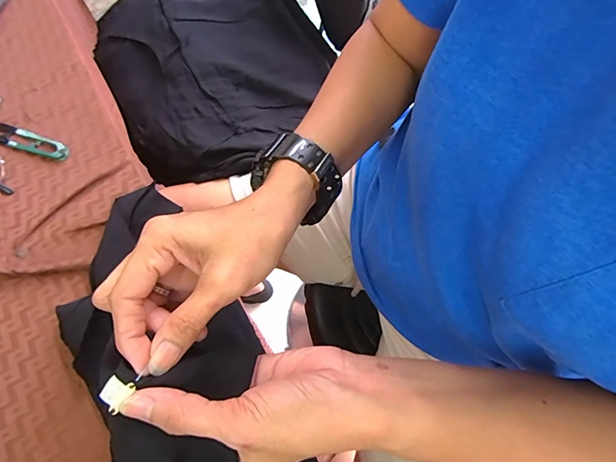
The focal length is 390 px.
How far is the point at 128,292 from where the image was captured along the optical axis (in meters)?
0.217

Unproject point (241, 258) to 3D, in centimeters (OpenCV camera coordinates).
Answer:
(-3.9, 1.6, 22.7)

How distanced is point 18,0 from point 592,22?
2.112ft

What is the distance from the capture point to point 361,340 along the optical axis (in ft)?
1.830

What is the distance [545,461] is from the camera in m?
0.229

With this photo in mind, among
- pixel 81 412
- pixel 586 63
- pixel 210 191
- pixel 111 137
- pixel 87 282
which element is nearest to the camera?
pixel 586 63

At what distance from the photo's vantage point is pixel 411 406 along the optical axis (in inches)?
8.51

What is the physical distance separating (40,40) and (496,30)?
0.541m

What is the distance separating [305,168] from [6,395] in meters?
0.349

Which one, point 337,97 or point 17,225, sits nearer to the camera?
point 337,97

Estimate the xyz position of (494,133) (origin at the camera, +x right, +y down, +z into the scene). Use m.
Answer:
(0.115, -0.060, 0.240)

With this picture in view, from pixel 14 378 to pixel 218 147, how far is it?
348 millimetres

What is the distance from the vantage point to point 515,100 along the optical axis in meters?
0.222

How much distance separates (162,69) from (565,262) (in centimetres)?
60.0

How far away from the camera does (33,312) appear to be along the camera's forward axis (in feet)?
1.250

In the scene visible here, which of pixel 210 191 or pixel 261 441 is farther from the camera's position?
pixel 210 191

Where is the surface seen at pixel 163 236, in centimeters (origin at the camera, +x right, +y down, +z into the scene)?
(-8.3, 0.3, 22.2)

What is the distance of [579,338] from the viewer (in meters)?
0.224

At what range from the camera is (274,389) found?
0.680ft

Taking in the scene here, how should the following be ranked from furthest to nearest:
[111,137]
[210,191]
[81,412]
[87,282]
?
1. [210,191]
2. [111,137]
3. [87,282]
4. [81,412]

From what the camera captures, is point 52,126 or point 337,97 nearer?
point 337,97

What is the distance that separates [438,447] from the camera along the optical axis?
21.9 centimetres

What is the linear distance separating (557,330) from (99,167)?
1.489 ft
